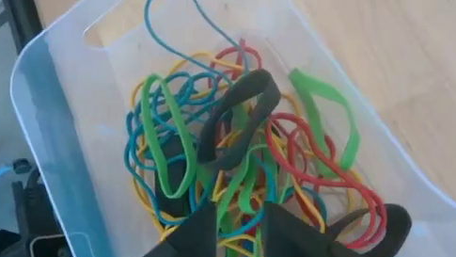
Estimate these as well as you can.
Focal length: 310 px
[INFO] the bin seen at 52,141 distance (gripper tips): 18.8cm
